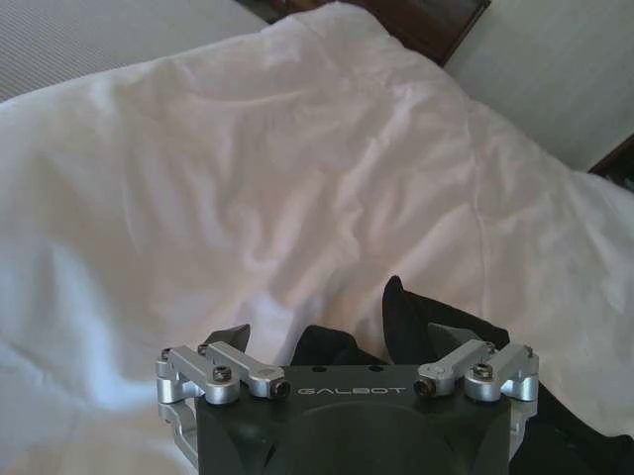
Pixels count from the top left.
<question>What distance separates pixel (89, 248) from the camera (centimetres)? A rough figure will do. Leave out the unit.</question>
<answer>23</answer>
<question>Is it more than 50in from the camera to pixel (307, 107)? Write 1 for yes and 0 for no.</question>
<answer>0</answer>
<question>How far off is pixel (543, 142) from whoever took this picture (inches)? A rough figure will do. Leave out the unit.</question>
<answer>121</answer>
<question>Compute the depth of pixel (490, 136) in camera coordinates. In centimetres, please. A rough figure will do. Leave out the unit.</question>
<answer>102</answer>
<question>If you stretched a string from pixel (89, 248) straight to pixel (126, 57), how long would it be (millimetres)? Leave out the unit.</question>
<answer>667</answer>
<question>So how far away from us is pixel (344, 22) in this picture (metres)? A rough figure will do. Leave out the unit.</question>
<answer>1.04</answer>
